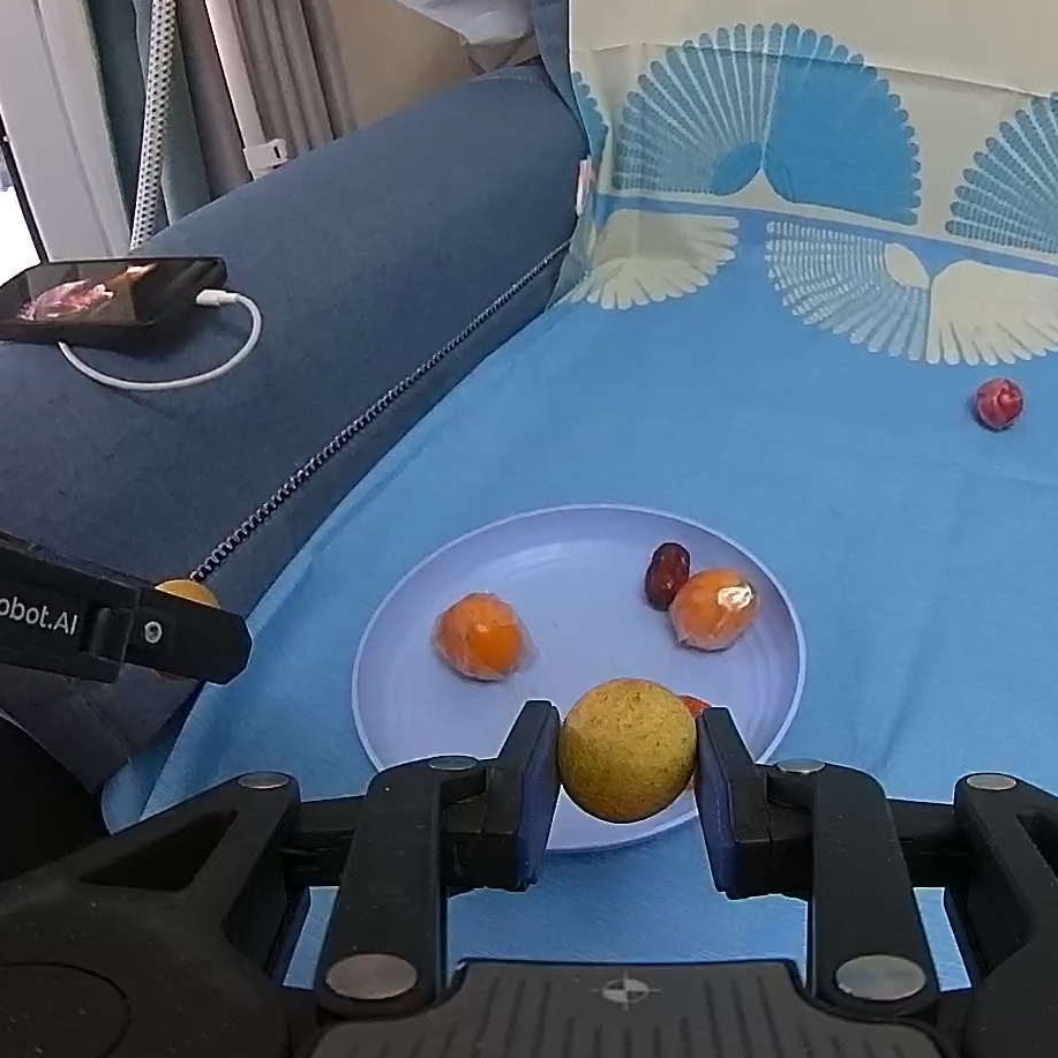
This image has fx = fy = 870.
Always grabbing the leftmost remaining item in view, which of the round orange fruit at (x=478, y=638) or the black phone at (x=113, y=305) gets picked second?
the round orange fruit
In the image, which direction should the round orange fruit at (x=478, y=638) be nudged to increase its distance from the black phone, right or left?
right
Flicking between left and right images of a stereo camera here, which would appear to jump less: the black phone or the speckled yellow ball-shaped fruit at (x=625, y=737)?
the black phone
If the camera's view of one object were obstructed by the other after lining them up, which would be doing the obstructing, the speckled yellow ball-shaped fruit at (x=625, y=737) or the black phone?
the speckled yellow ball-shaped fruit
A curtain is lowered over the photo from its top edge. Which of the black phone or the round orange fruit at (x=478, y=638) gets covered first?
the black phone
